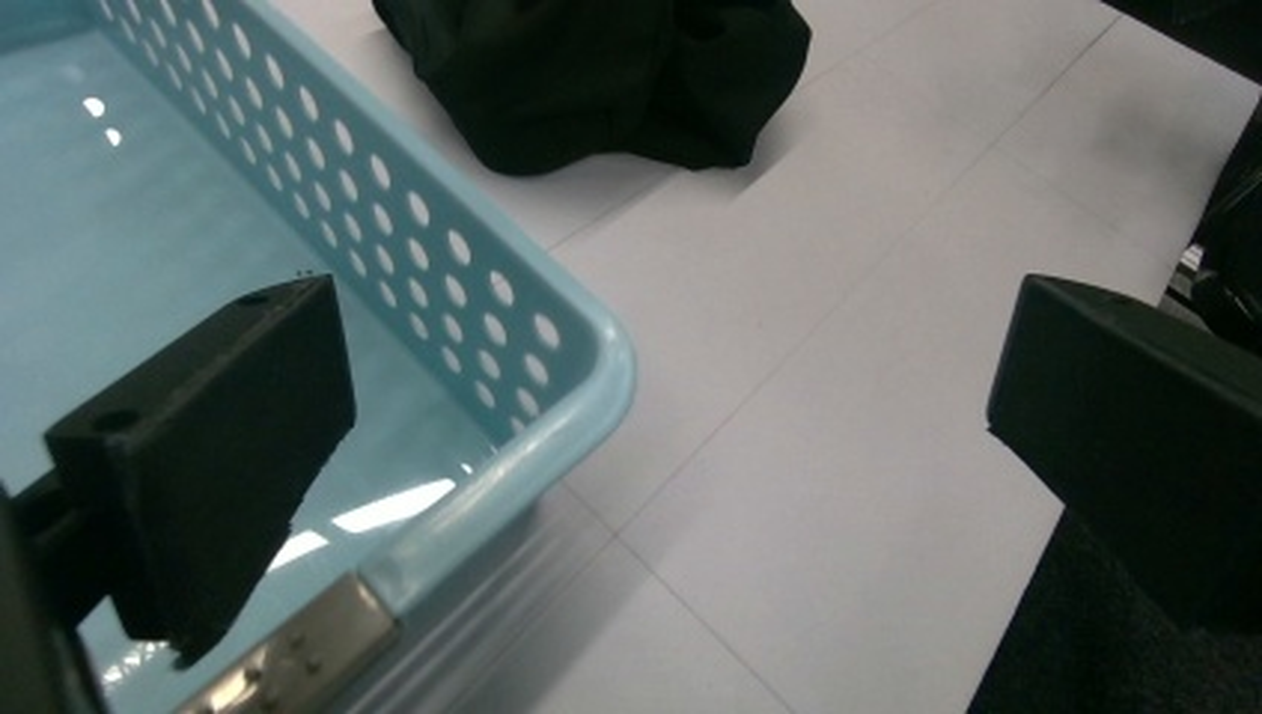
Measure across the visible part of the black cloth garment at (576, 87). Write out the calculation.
Physical span ≈ 14.8 cm
Edges: (430, 87), (793, 87)
Apparent span = 793 − 430 = 363 px
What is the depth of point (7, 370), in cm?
18.0
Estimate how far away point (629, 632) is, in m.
0.180
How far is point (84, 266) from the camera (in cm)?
20.1
